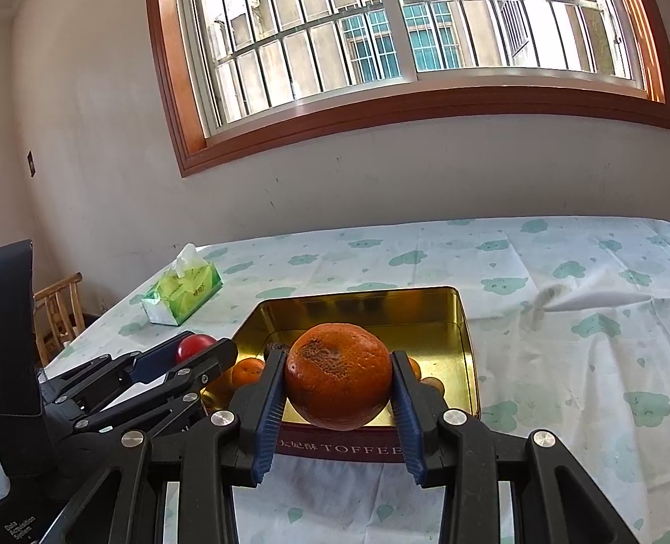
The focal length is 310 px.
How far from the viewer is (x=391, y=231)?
630 mm

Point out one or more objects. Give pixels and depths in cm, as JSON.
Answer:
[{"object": "large orange", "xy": [338, 381], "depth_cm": 9.7}]

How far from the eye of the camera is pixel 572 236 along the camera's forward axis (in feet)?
1.46

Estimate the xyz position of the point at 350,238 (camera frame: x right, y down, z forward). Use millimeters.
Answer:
(32, -68, 641)

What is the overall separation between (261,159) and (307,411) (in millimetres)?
833

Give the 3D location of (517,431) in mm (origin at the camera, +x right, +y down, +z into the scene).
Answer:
(144, 125, 191)

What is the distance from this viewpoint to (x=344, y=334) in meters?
0.11

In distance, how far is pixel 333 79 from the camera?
851 mm

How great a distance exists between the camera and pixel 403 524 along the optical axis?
15.4 centimetres

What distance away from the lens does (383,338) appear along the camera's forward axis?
34.1cm

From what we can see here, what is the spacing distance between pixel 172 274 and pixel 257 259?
202 millimetres

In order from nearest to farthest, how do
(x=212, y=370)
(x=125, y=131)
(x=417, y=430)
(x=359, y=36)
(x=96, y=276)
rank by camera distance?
(x=417, y=430) → (x=212, y=370) → (x=359, y=36) → (x=125, y=131) → (x=96, y=276)

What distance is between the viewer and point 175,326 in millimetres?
470

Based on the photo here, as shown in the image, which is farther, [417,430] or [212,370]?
[212,370]

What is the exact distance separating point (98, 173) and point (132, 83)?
1.655 ft

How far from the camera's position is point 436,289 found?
1.051 ft

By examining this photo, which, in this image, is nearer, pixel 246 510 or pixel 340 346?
pixel 340 346

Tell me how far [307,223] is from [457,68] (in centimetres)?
59.5
